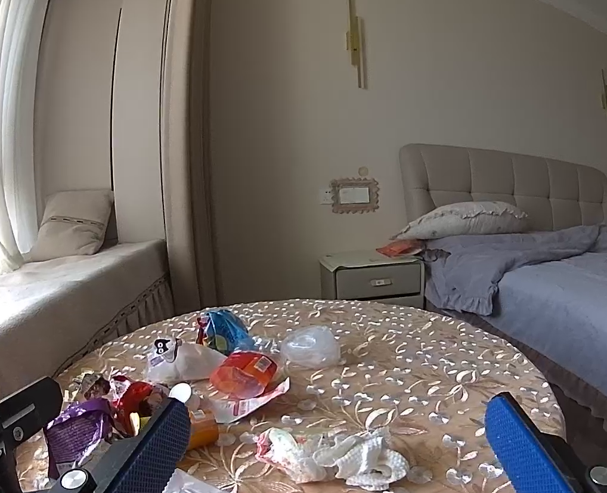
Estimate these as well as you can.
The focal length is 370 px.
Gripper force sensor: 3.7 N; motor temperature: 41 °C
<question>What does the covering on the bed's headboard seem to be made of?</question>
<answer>Padded fabric or leather-like upholstery</answer>
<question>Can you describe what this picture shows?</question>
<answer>A two-jawed gripper faces a round, floral-patterned table scattered with wrappers and crumpled tissue, in a bedroom with a bed, a nightstand and a cushioned window seat.</answer>
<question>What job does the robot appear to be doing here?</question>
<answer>It seems to be clearing crumpled wrappers and other litter off a round table.</answer>
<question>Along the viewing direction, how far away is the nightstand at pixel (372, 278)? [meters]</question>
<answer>1.75 metres</answer>
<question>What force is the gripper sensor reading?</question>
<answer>3.7 N</answer>
